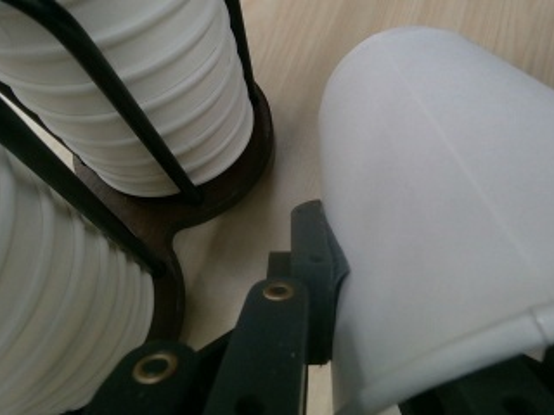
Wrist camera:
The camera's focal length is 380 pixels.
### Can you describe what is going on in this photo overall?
A dark gripper reaches in from the bottom of the view, against a smooth white cup on the right. On the left, ribbed white stacks stand in a dark holder with thin black bars. Everything is set over a pale surface with a wood-like grain.

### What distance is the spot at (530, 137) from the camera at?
0.065 m

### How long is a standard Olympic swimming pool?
A standard Olympic swimming pool is 50 metres long.

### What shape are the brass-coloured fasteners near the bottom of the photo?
They are round, like small rings.

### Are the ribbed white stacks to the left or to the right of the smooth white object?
Left

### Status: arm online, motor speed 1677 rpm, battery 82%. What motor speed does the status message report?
The reported motor speed is 1677 rpm.

